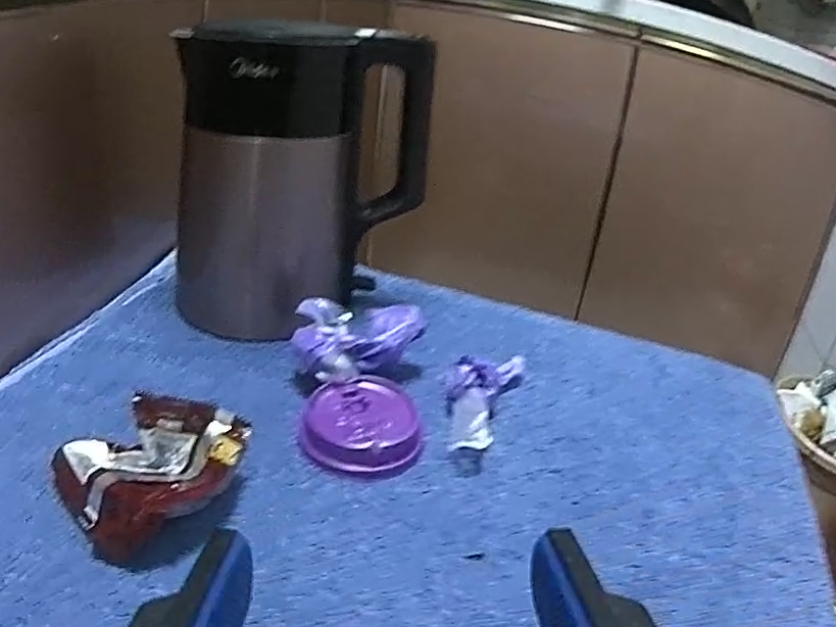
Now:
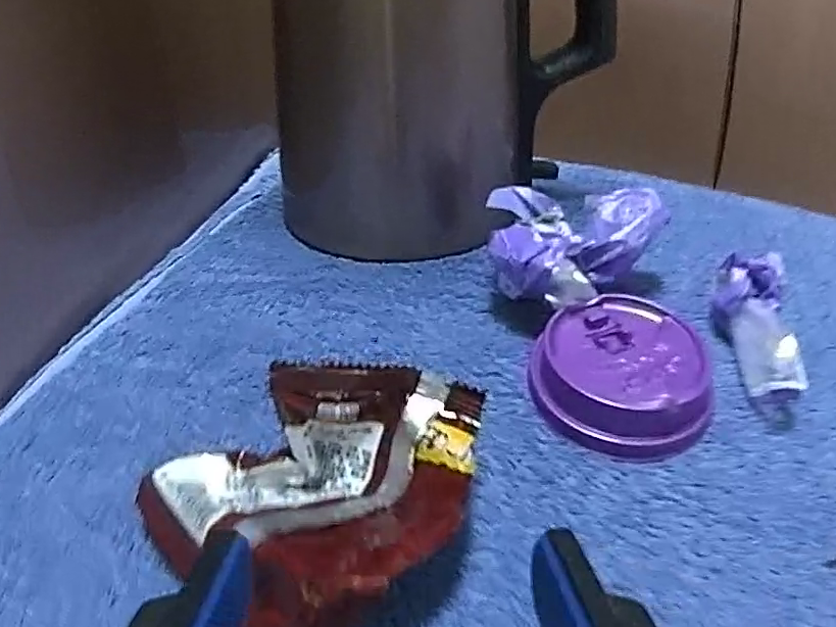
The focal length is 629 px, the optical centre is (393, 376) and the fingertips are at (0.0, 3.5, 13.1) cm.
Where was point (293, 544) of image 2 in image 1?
[131, 488]
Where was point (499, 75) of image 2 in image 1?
[329, 217]
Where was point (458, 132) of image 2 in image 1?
[295, 255]
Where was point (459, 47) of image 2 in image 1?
[298, 198]
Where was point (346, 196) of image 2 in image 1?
[213, 291]
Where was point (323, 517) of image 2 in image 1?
[150, 477]
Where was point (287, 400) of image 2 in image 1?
[142, 416]
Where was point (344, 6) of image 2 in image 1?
[226, 160]
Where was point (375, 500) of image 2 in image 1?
[182, 476]
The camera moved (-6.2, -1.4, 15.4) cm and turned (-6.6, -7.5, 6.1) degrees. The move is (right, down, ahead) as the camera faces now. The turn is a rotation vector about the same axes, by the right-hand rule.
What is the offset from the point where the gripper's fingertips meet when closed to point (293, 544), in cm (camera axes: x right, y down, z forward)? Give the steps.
Same point in image 1: (131, 488)
Lens distortion: too large to triangulate
Estimated depth ≈ 17.0 cm
Right of the camera ≈ -2.8 cm
Down from the camera ≈ 4.7 cm
From the fingertips = (right, down, depth) - fingertips = (-2.8, 4.7, 17.0) - (0.0, 3.5, 13.1) = (-2.8, 1.2, 3.9) cm
Would the fingertips close on that exact spot? no
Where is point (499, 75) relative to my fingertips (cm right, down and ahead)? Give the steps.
Same point in image 1: (329, 217)
Lens distortion: too large to triangulate
Estimated depth ≈ 30.3 cm
Right of the camera ≈ 5.6 cm
Down from the camera ≈ -16.0 cm
From the fingertips = (right, down, depth) - fingertips = (5.6, -16.0, 30.3) - (0.0, 3.5, 13.1) = (5.6, -19.5, 17.2) cm
Would the fingertips close on that exact spot? no
